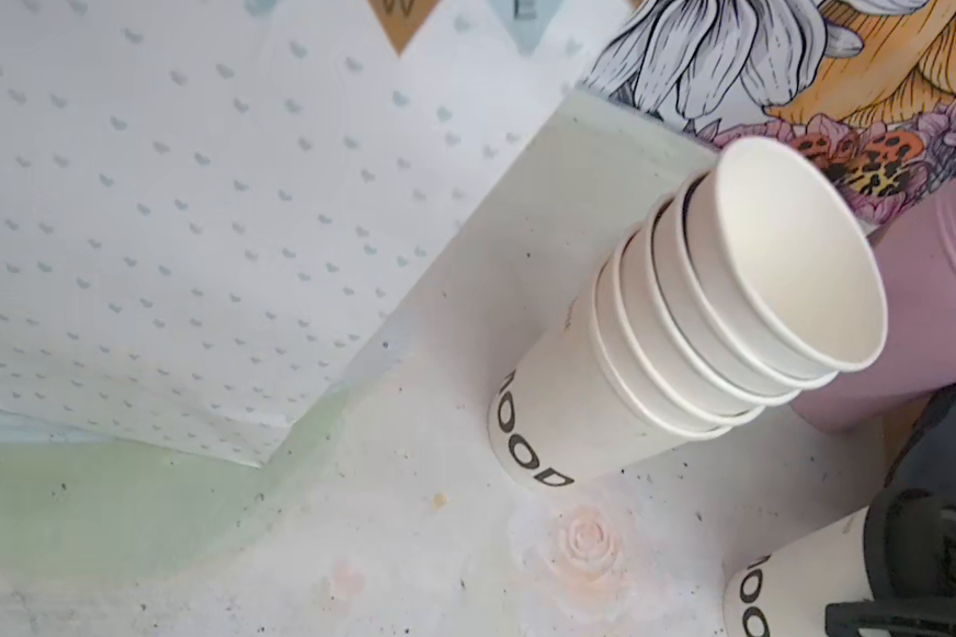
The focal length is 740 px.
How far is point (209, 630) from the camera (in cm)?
27.4
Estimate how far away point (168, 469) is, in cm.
28.7
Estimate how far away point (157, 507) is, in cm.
28.0
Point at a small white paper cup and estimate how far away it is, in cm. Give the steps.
Position in the image: (781, 592)
Edge pixels: (724, 603), (868, 596)
Apparent size = sqrt((868 - 724)^2 + (603 - 596)^2) = 144 px
Real size: about 7.4 cm
Distance = focal length * real size / apparent size = 740 * 7.4 / 144 = 38.0 cm
